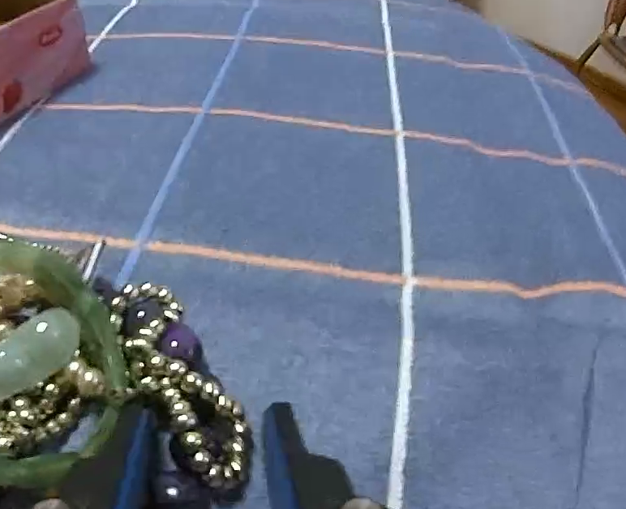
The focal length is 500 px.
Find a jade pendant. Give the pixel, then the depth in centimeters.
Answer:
(13, 361), 9.8 centimeters

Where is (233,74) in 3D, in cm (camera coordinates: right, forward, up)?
(-3.8, 25.1, 9.6)

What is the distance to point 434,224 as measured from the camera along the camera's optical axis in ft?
0.605

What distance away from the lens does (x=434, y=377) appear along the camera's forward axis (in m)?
0.138

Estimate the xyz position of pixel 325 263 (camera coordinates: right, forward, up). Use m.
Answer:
(0.004, 0.166, -0.003)

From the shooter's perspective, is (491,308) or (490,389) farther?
(491,308)

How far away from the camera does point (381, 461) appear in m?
0.118

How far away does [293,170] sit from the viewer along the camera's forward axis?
0.198 metres

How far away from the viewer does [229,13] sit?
0.309 meters

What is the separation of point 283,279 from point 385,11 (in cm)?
25.8

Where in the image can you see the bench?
(378, 227)

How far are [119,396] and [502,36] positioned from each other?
34.5 centimetres

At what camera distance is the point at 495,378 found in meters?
0.138

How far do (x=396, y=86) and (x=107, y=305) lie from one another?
19.8cm

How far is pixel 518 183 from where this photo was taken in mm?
207

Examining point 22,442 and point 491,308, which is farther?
point 491,308

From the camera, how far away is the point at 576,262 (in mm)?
173

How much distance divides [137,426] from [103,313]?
0.032 meters

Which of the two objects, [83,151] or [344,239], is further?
[83,151]
